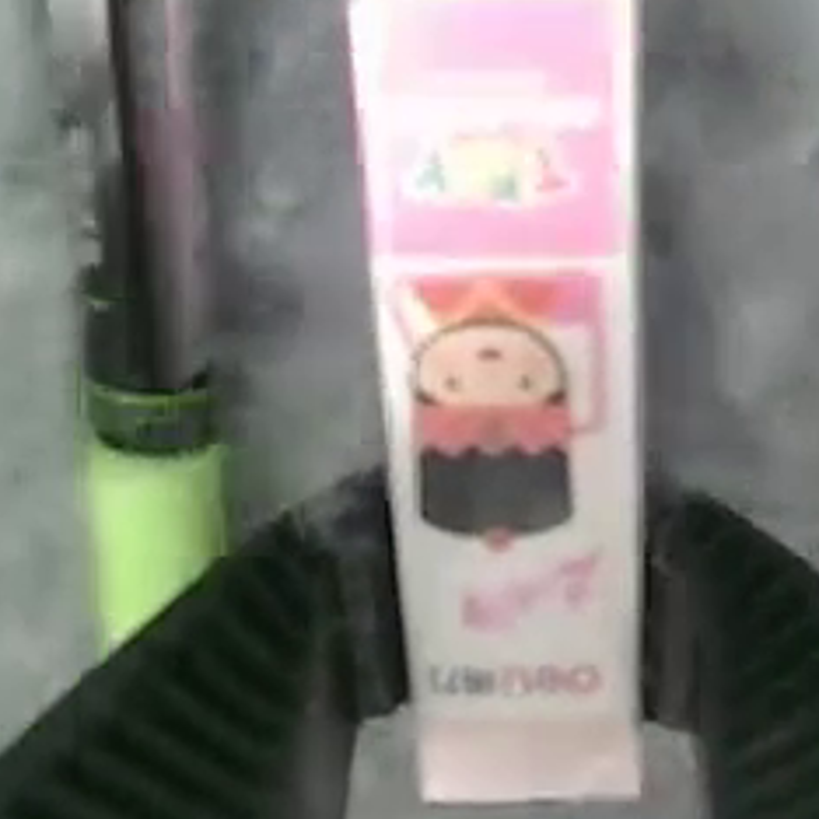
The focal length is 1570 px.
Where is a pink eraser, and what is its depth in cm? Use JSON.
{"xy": [495, 29], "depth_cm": 8.7}
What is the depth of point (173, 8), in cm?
9.9
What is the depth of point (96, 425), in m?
0.112
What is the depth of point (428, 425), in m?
0.102
